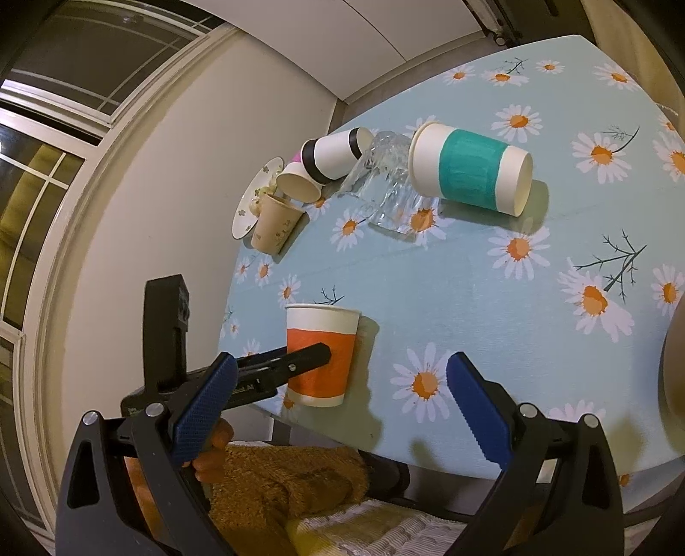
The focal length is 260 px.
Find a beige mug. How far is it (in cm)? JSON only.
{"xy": [279, 217], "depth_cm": 38.3}
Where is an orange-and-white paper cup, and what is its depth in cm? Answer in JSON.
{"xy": [322, 387], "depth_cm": 21.6}
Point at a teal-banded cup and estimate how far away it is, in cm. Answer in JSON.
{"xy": [455, 164], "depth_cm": 16.8}
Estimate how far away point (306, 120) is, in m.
1.186
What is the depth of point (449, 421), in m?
0.169
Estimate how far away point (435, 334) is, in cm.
20.4
